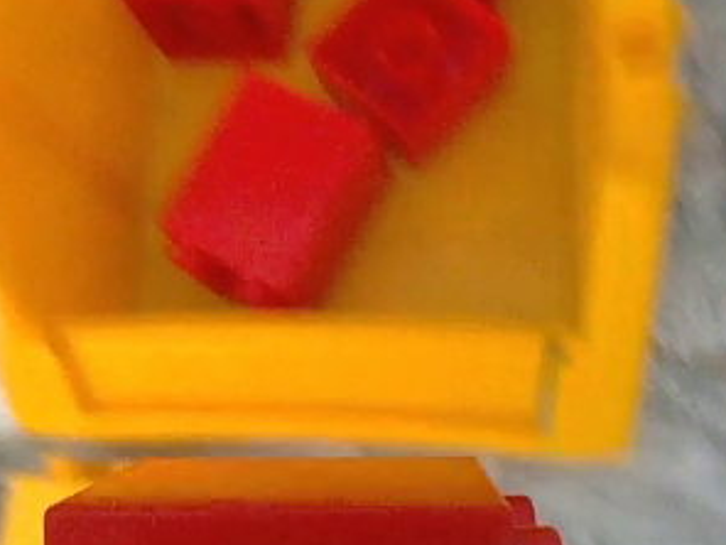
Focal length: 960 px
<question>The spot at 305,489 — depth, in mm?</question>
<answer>That's 77 mm.</answer>
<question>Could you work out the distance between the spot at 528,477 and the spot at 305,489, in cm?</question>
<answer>Estimated: 13.6 cm.</answer>
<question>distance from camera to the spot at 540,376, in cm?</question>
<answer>16.8 cm from the camera.</answer>
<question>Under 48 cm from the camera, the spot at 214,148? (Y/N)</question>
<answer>Y</answer>
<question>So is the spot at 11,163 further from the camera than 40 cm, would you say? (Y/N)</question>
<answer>N</answer>
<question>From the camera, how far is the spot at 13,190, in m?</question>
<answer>Somewhere near 0.171 m.</answer>
